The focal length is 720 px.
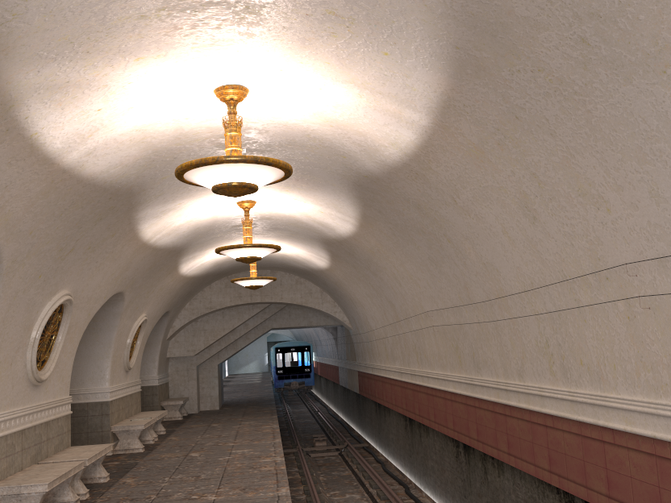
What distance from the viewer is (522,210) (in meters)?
5.99

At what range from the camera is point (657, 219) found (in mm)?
4326

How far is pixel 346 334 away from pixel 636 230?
1949 cm

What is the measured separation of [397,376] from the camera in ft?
48.3

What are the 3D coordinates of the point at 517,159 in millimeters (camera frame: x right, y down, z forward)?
(1384, -703, 5419)

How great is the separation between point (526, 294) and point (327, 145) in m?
2.60

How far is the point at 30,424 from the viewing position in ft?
29.0

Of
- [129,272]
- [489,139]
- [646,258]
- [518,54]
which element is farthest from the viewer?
[129,272]

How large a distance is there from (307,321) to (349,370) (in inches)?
86.1

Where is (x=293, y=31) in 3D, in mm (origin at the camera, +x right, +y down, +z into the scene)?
(-302, -1576, 5093)

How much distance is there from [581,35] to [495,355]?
5106 millimetres

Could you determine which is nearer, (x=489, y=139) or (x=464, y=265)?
(x=489, y=139)

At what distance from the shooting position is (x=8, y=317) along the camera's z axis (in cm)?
771

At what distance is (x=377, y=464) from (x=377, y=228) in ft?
26.8

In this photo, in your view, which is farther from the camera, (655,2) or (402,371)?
(402,371)

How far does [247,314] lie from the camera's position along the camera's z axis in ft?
69.4

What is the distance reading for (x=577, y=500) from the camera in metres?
6.55

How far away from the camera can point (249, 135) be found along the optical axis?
764 centimetres

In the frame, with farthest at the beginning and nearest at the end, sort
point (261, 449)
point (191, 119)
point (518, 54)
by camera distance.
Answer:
point (261, 449) > point (191, 119) > point (518, 54)

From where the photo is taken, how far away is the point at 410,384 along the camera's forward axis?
13.4 metres

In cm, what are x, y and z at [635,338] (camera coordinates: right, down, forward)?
(213, 62, 506)

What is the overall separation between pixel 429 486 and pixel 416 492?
2.05 ft

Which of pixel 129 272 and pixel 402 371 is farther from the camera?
pixel 402 371
